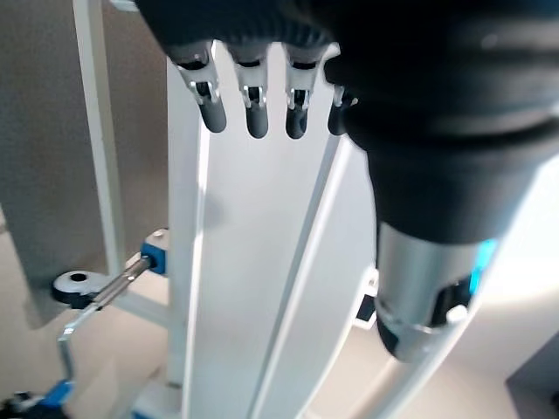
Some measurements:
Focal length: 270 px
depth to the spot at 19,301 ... 57 cm.
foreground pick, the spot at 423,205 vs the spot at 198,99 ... The spot at 423,205.
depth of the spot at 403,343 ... 8 cm.
